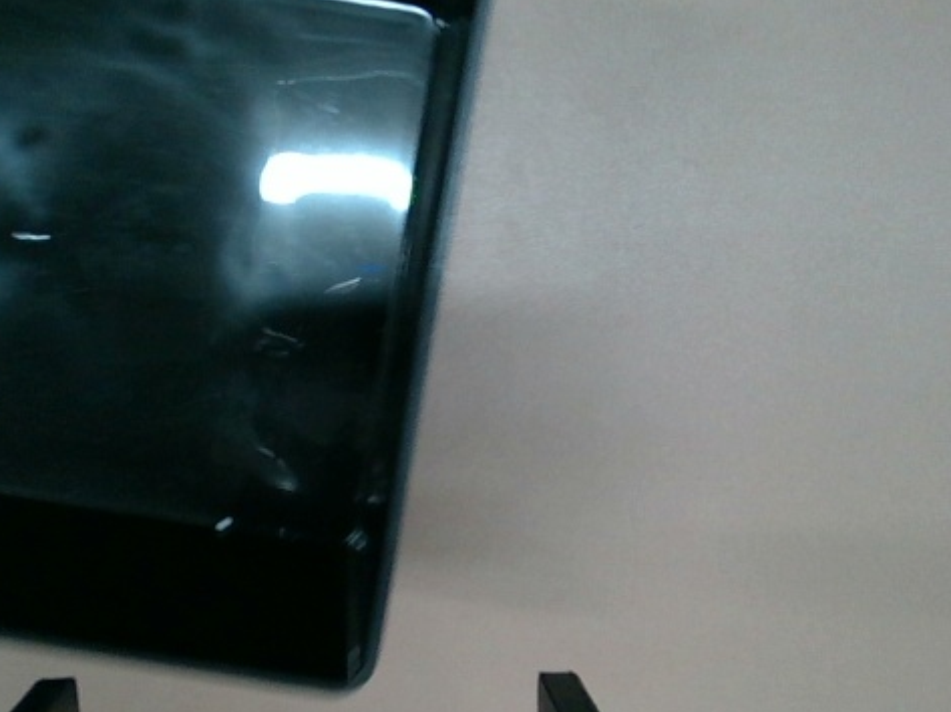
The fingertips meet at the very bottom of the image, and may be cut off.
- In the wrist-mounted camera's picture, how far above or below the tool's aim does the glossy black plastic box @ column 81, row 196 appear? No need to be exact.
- It's 127 mm up.
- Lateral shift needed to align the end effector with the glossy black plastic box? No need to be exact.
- It comes to 103 mm to the left.
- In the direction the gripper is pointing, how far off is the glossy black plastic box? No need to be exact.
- 173 mm or so.
